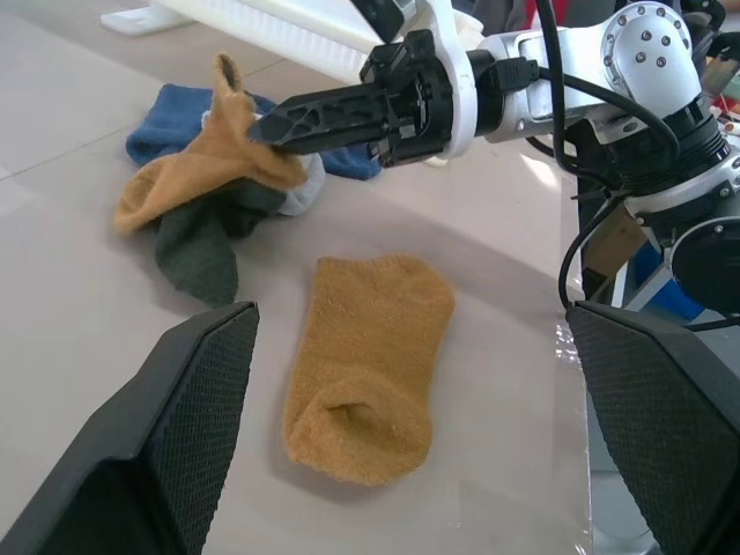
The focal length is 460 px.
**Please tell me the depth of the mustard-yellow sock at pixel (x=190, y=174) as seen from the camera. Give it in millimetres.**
Close to 259 mm.

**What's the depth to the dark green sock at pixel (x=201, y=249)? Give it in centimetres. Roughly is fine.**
Estimated at 26 cm.

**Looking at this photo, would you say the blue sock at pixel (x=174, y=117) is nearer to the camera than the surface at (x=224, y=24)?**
Yep

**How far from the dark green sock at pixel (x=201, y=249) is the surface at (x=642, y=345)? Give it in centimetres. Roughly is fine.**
About 24 cm, straight-line.

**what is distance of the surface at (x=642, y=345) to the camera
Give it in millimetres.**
Depth: 77 mm.

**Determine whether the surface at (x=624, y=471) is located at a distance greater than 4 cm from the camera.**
Yep

